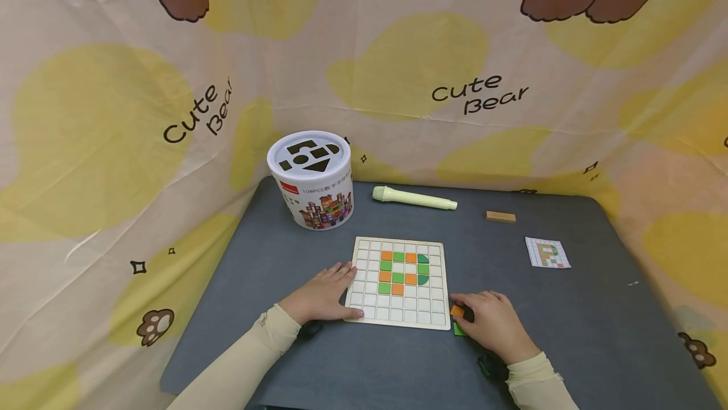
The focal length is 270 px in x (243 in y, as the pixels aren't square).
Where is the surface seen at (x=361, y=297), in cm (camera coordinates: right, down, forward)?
(-1.4, 22.9, 59.7)

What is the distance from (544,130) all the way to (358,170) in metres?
0.454

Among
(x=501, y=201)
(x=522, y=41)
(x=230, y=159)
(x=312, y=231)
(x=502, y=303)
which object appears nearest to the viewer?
(x=522, y=41)

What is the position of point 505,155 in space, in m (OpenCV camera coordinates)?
(0.336, -0.132, 0.657)

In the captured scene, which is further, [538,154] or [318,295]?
[538,154]

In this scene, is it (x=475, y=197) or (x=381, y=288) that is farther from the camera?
(x=475, y=197)

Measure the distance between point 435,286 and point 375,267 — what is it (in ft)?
0.475

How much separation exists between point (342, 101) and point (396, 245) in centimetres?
40.1

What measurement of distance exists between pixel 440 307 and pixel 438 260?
0.123 metres

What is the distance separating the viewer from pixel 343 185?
0.617 metres

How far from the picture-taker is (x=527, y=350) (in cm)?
44.4

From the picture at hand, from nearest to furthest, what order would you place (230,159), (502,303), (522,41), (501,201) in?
(522,41)
(502,303)
(230,159)
(501,201)

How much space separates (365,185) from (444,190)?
0.233 meters

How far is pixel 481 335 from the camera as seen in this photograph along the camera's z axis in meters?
0.483

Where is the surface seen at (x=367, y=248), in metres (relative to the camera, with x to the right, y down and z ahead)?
(-0.001, 0.123, 0.679)

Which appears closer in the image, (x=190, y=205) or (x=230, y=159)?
(x=190, y=205)

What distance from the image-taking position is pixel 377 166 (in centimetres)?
74.3

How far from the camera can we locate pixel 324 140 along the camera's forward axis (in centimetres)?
63.6

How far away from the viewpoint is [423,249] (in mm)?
673

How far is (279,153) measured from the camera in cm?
59.9

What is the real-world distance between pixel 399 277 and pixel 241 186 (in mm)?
477

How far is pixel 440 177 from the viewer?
0.736m

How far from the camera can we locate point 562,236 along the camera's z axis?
70.1cm
